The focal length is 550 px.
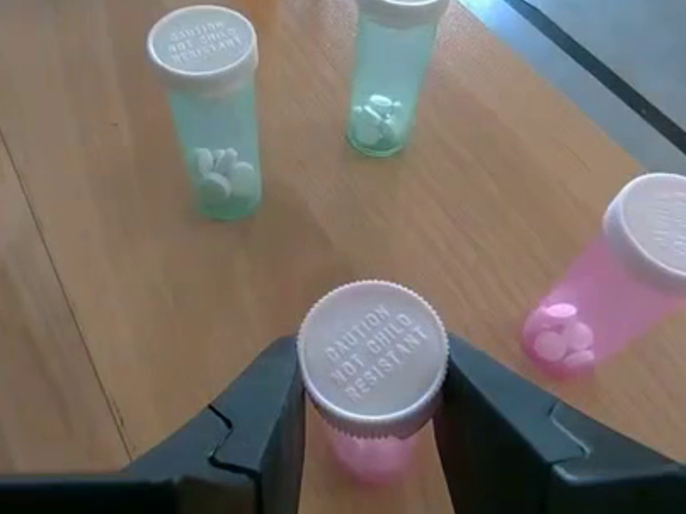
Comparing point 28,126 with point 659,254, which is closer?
point 659,254

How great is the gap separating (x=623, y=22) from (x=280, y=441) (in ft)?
6.92

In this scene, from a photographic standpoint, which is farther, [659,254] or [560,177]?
[560,177]

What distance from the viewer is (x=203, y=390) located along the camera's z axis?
5.91 inches

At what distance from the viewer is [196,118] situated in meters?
0.14

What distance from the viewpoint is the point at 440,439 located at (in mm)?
93

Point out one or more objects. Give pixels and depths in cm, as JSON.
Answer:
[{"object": "shelf", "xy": [70, 159], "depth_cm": 18.7}, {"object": "pink bottle", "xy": [370, 380], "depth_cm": 9.0}]

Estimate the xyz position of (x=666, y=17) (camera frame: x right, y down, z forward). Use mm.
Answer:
(1055, -781, 1842)

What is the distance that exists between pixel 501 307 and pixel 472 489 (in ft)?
0.32

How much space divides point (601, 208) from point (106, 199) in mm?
169

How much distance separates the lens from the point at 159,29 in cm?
13.1

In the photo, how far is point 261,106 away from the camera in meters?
0.20

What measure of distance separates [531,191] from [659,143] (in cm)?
159.9

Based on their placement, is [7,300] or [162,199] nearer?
[162,199]

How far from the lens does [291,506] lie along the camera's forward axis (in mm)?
85

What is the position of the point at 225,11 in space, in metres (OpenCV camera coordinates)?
(-0.029, -0.061, 0.136)

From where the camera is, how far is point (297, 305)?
0.17 metres

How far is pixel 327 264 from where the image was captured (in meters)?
0.17
